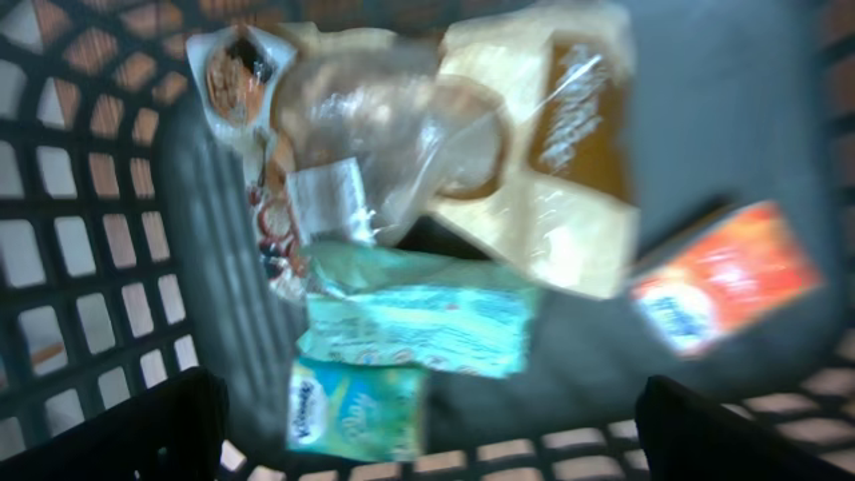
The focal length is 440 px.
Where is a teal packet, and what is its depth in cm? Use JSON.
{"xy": [416, 314], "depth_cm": 22.6}
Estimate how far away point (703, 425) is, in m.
0.075
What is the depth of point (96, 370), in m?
0.186
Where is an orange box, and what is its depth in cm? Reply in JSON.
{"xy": [728, 273], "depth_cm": 22.3}
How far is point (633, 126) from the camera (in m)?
0.234
